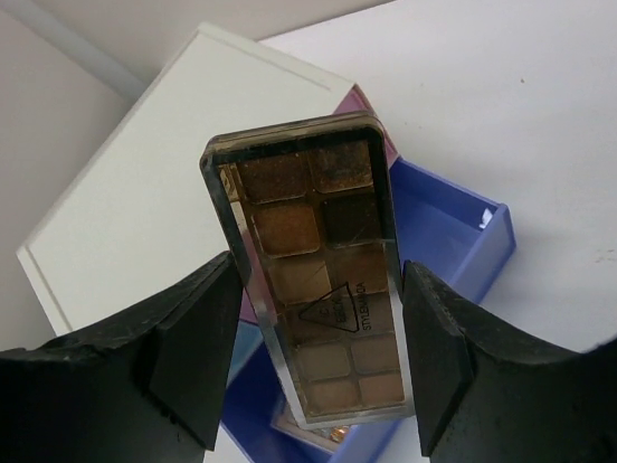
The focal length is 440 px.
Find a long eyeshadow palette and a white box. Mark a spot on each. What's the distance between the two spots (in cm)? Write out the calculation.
Long eyeshadow palette: at (312, 271), depth: about 13.9 cm
White box: at (139, 215), depth: about 28.5 cm
Difference in the image plane: about 12.3 cm
Depth difference = 28.5 - 13.9 = 14.6 cm
Distance = sqrt(difference in the image plane^2 + depth difference^2) = sqrt(12.3^2 + 14.6^2) = 19.1 cm
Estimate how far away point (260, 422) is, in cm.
32.9
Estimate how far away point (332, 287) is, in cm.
14.3
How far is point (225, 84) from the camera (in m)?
0.30
